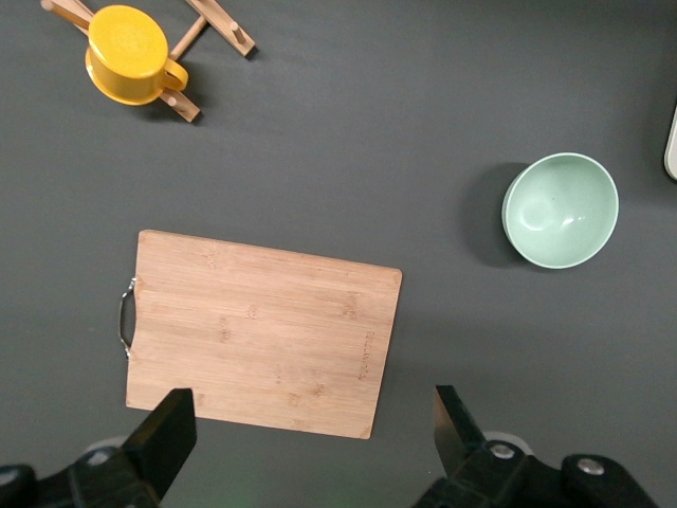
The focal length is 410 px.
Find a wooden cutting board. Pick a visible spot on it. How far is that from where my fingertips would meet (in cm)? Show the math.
Where the fingertips would meet: at (316, 413), depth ≈ 16.4 cm
Wooden cutting board: at (276, 336), depth ≈ 53.0 cm
Forward = object depth - fingertip depth = 53.0 - 16.4 = 36.6 cm
Right of the fingertips ≈ -7.4 cm
Down from the fingertips ≈ 3.8 cm
Straight-line distance = √(forward² + right² + down²) = √(36.6² + (-7.4)² + 3.8²) = 37.5 cm
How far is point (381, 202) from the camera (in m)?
0.516
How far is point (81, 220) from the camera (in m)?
0.505
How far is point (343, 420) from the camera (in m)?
0.554
